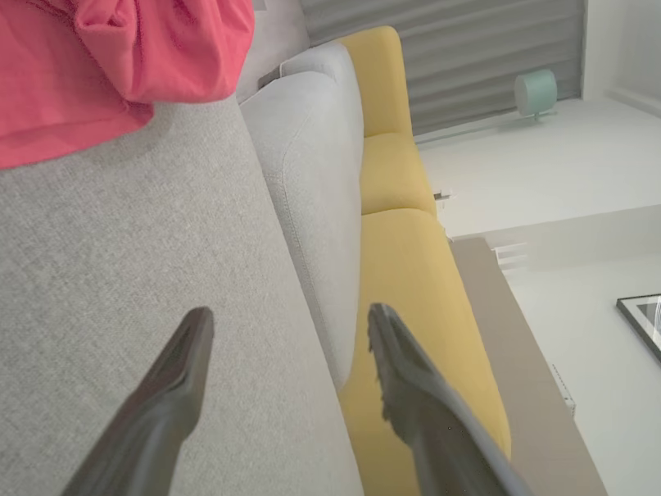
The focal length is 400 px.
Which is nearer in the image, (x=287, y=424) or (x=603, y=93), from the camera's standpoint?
(x=287, y=424)

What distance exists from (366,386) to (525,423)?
521 millimetres

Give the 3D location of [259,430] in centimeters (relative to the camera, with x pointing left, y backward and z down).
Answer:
(5.0, -27.1, 13.0)

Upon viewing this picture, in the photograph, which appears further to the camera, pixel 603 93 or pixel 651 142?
pixel 603 93

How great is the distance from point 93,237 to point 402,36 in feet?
12.384

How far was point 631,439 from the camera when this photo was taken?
132.4 centimetres

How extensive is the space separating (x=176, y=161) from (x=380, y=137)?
266.4 cm

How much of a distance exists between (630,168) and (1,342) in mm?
2840

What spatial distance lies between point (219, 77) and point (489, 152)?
10.165 feet

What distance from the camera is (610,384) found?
4.975 feet

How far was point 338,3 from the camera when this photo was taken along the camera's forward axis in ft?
10.979

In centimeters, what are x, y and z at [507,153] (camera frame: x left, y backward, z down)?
(-118.5, -288.9, -62.9)

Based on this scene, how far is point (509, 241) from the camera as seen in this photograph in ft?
6.856

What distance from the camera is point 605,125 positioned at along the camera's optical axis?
296.2cm

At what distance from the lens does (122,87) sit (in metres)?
0.151

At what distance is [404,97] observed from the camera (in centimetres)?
285.7

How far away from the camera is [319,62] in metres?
1.749

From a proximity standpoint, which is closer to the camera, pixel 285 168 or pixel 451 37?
pixel 285 168

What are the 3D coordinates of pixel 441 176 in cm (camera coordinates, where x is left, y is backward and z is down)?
(-72.9, -279.2, -46.5)

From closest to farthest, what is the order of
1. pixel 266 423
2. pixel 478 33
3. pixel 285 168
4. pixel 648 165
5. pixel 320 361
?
pixel 266 423
pixel 320 361
pixel 285 168
pixel 648 165
pixel 478 33

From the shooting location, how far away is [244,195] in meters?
0.336

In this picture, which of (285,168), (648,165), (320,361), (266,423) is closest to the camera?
(266,423)

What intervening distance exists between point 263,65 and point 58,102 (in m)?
1.938
